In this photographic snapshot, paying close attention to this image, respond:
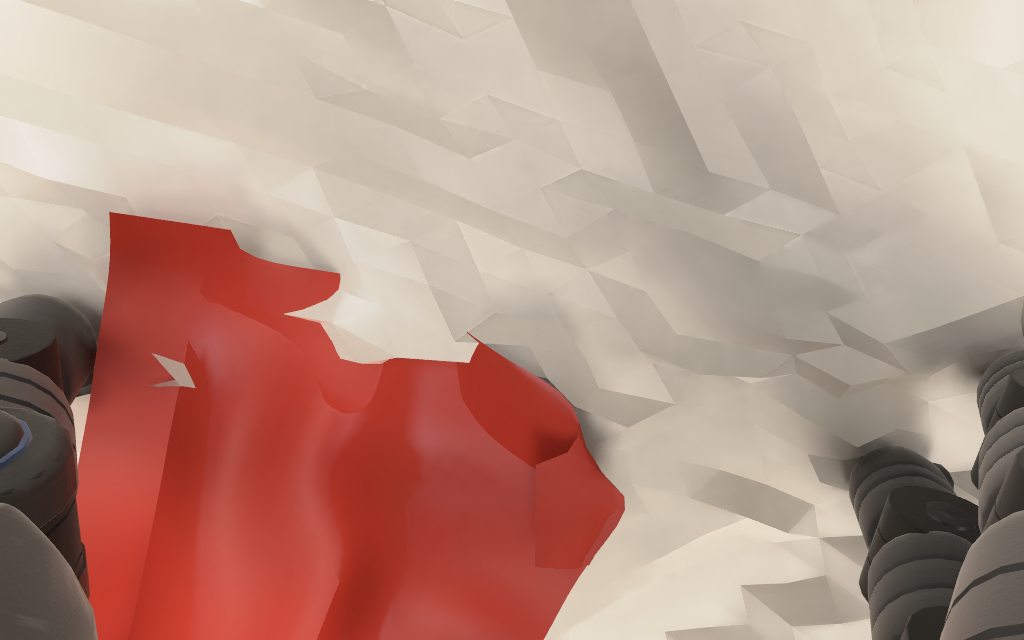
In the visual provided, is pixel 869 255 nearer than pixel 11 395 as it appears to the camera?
No

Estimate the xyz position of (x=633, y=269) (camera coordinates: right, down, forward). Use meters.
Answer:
(0.025, -0.010, 0.140)

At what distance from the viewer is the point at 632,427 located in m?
0.14

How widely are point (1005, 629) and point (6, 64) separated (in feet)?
0.56

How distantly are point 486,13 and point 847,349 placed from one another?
103 mm

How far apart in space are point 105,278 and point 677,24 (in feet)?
0.41

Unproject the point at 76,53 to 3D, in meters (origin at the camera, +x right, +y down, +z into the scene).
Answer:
(-0.079, -0.048, 0.122)

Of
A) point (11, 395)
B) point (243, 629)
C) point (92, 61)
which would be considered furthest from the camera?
point (243, 629)

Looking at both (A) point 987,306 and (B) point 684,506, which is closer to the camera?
(A) point 987,306

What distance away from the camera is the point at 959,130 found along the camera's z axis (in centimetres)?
13.1

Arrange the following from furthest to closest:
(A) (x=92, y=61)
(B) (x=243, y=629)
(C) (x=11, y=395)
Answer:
(B) (x=243, y=629) > (A) (x=92, y=61) > (C) (x=11, y=395)

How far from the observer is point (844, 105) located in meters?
0.13

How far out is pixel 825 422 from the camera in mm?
154

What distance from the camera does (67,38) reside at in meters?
0.12

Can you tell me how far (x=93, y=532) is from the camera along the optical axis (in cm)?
14.9

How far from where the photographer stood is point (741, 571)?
0.579 ft

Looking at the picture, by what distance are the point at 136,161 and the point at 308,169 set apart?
0.03m

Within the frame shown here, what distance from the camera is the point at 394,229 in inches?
5.21

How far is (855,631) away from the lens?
16.7 cm

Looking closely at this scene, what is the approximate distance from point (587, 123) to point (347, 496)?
94 mm

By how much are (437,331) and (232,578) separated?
73 mm

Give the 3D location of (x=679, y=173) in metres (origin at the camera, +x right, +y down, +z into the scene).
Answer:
(0.033, -0.029, 0.133)
